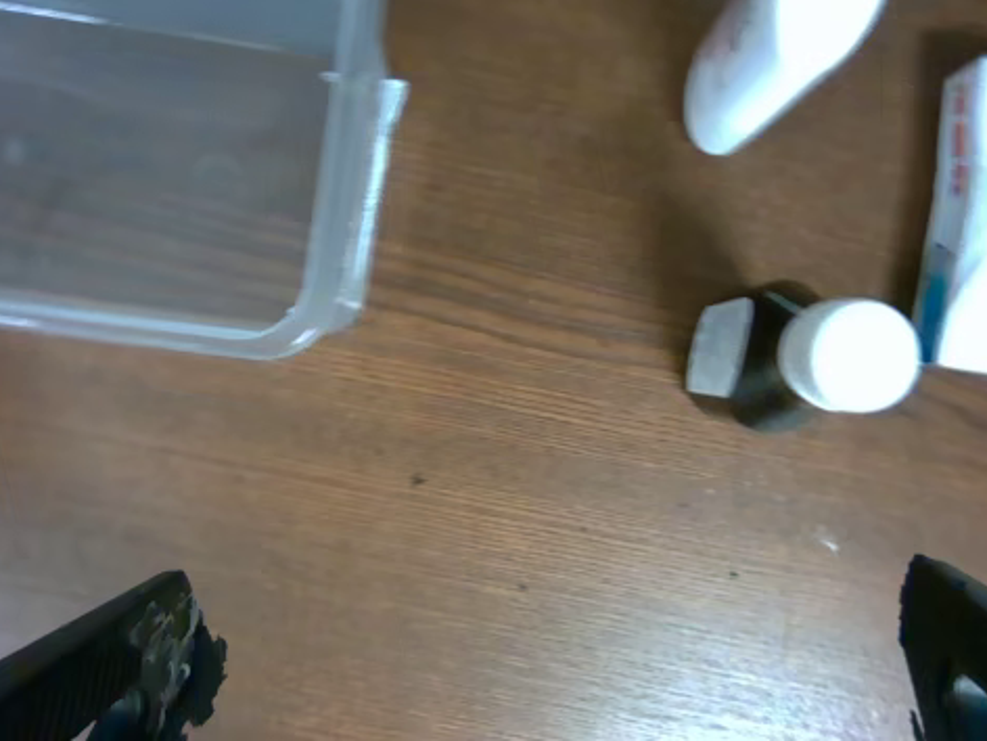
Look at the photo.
Need to know: does aligning with the container at column 126, row 135 require a leftward move of the jaws? Write 1 for yes and 0 for no. 1
How far is the white bottle at column 791, row 30 from the fingertips, broken down into sideways, up-down and forward-back? right 7.6 cm, up 7.8 cm, forward 14.5 cm
Report the distance the container at column 126, row 135 lies ahead of the fingertips along the gripper's heading. 21.8 cm
